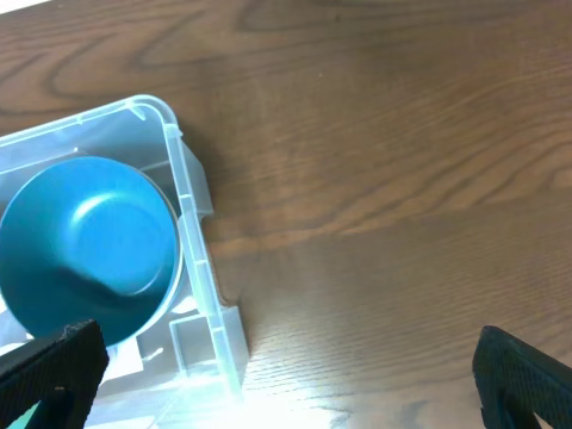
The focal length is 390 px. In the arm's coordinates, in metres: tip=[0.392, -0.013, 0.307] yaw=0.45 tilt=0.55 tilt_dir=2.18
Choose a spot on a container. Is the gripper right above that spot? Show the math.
Container: at (172, 383)
Going straight down, the gripper lands at: (313, 280)
Gap right in the picture ≈ -0.151 m
Gap up in the picture ≈ -0.112 m
Picture right, in the arm's axes = (cos(yaw), sin(yaw)) = (cos(0.45), sin(0.45)) = (0.900, 0.435)
Picture up, in the arm's axes = (-sin(yaw), cos(yaw)) = (-0.435, 0.900)
Move = gap right · picture right + gap up · picture up = -0.151 · (0.900, 0.435) + (-0.112) · (-0.435, 0.900) = (-0.087, -0.166) m
Target = tip + move = (0.392, -0.013) + (-0.087, -0.166) = (0.305, -0.179) m
Length of the move = √((-0.087)² + (-0.166)²) = 0.187 m
Lined up (within 0.02 m)? 0.187 ≥ 0.02, so no
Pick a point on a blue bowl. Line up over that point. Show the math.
Blue bowl: at (89, 246)
Going straight down, the gripper lands at: (313, 280)
Gap right in the picture ≈ -0.228 m
Gap up in the picture ≈ 0.034 m
Picture right, in the arm's axes = (cos(yaw), sin(yaw)) = (cos(0.45), sin(0.45)) = (0.900, 0.435)
Picture up, in the arm's axes = (-sin(yaw), cos(yaw)) = (-0.435, 0.900)
Move = gap right · picture right + gap up · picture up = -0.228 · (0.900, 0.435) + 0.034 · (-0.435, 0.900) = (-0.220, -0.069) m
Target = tip + move = (0.392, -0.013) + (-0.220, -0.069) = (0.172, -0.082) m
Length of the move = √((-0.220)² + (-0.069)²) = 0.231 m
Lined up already (within 0.02 m)? 0.231 ≥ 0.02, so no
